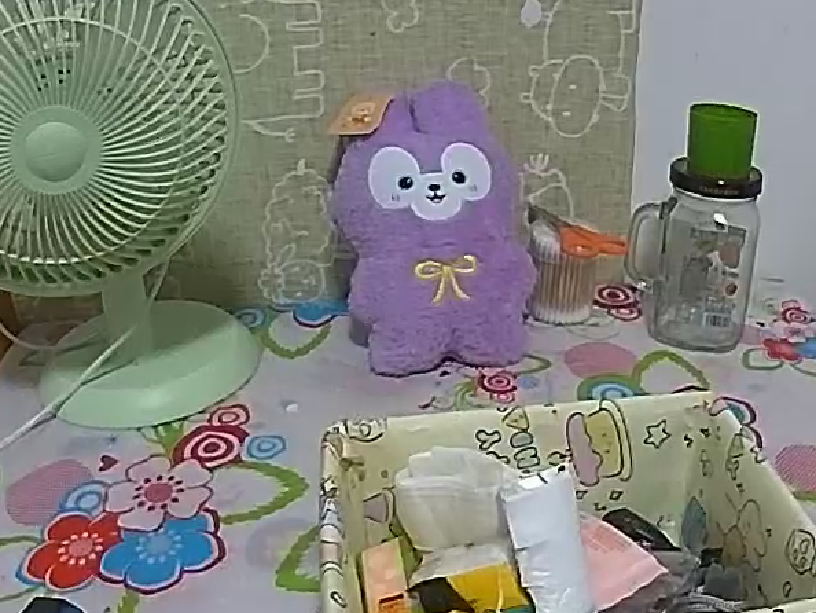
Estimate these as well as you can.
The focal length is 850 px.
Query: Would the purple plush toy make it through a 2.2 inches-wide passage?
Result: Nope.
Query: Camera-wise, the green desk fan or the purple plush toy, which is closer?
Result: The green desk fan.
